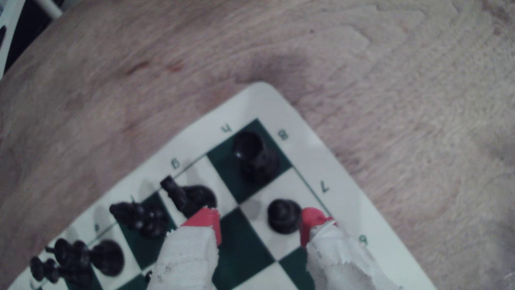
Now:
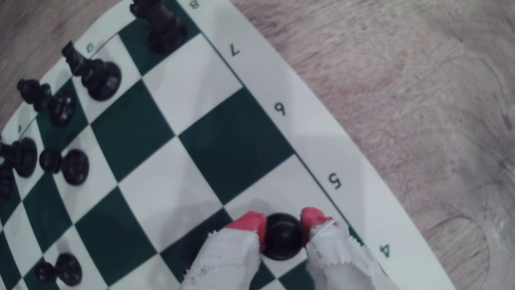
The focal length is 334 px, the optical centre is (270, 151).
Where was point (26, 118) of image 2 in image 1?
[105, 219]
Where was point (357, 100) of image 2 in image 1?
[421, 229]
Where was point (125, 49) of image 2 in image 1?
[217, 173]
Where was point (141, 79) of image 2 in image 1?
[238, 207]
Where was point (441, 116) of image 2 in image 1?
[481, 232]
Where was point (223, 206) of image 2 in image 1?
out of view
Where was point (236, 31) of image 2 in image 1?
[324, 167]
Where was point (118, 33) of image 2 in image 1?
[207, 154]
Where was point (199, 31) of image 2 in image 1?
[291, 165]
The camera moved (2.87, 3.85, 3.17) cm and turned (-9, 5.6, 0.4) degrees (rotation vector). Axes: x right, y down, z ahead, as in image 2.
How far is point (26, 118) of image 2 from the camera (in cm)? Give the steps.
In image 1: (105, 219)
Lens distortion: too large to triangulate
Depth by eye ≈ 15.4 cm
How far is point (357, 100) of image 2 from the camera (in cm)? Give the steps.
In image 1: (421, 229)
Lens distortion: too large to triangulate
Depth by eye ≈ 14.1 cm
